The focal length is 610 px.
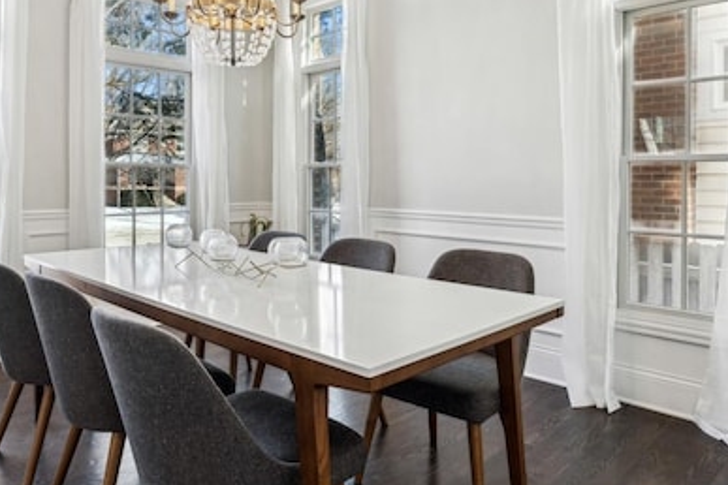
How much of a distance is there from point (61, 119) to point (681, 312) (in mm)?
3909

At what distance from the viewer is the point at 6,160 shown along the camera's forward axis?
361 centimetres

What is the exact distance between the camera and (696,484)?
8.30ft

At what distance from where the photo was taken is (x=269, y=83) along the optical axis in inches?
207

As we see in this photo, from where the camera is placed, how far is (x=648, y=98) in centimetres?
328

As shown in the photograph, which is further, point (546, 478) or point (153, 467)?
point (546, 478)

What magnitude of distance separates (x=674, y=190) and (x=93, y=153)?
11.7 ft

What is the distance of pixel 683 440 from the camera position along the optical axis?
2.92 m

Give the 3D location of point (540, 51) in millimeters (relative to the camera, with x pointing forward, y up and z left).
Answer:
(3497, 1094, -999)

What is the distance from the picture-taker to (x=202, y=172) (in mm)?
4731

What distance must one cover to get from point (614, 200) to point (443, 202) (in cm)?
112

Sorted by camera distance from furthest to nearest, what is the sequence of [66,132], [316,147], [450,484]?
[316,147]
[66,132]
[450,484]

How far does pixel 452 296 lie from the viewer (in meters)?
2.13

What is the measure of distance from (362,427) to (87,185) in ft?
8.29

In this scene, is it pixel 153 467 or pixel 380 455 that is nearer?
pixel 153 467

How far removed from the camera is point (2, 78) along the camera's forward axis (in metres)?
3.58

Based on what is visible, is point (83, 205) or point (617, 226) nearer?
point (617, 226)

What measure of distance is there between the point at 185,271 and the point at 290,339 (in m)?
1.15

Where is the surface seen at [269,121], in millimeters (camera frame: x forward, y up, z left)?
(5311, 1083, 843)

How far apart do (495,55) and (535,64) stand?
28cm

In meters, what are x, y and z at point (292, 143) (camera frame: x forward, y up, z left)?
(4.86, 0.80, 0.59)

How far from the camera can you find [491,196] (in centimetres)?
381

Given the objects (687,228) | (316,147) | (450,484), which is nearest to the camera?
(450,484)
